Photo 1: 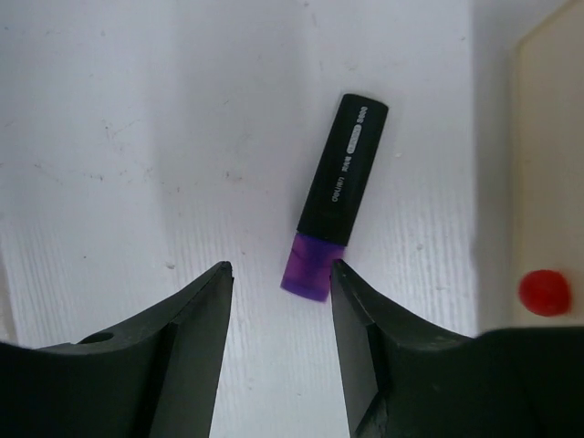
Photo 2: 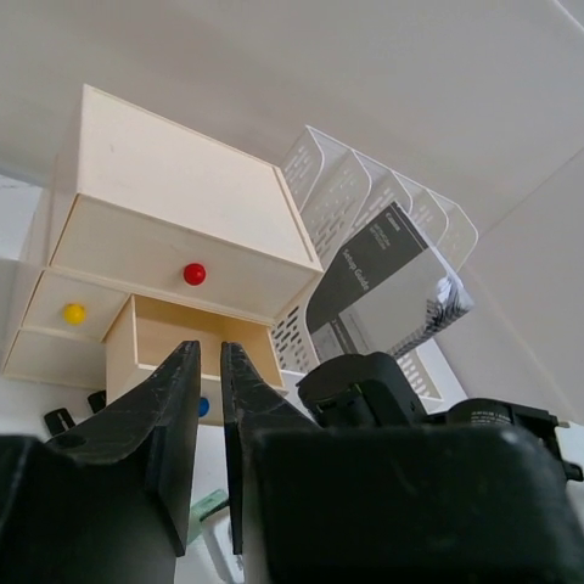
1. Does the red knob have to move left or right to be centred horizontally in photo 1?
Left.
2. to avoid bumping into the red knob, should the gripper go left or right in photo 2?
Right.
